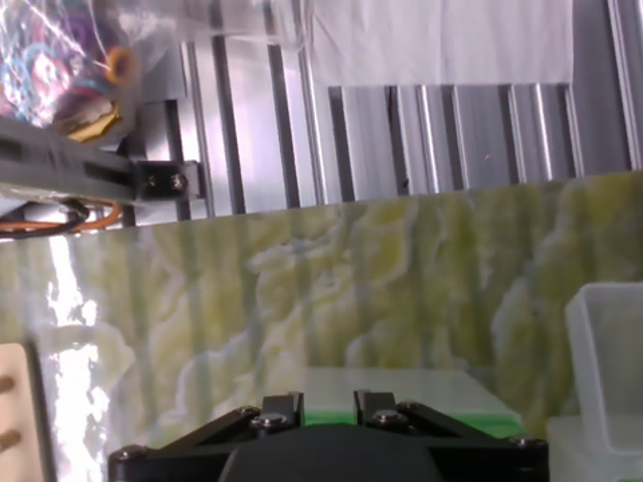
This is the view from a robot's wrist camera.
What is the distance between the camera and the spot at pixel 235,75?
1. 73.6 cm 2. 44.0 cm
2. 44.0 cm
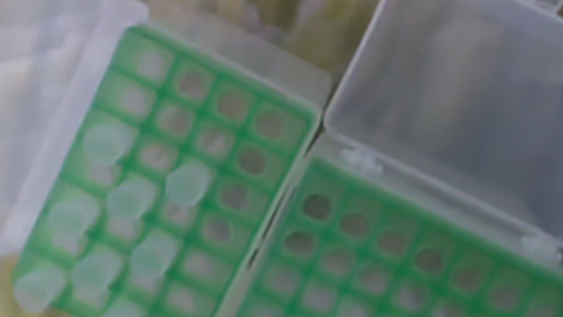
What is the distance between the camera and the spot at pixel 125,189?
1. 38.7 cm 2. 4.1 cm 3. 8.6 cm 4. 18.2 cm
1. 38.7 cm
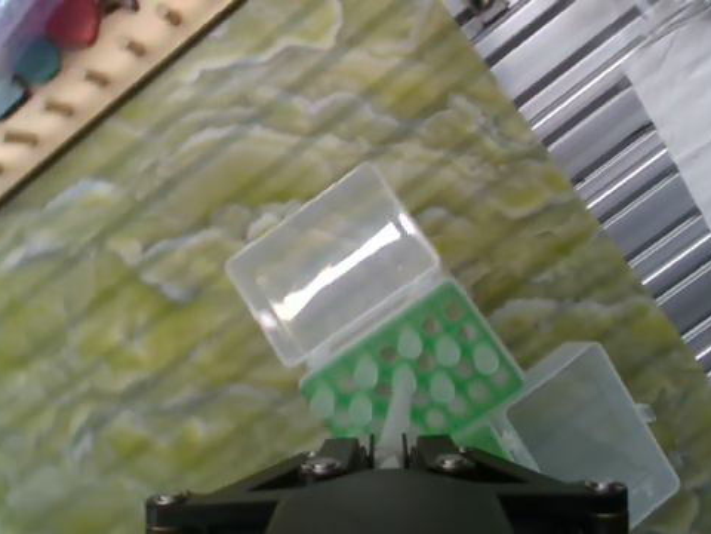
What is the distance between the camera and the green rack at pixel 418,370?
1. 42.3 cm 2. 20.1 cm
1. 42.3 cm
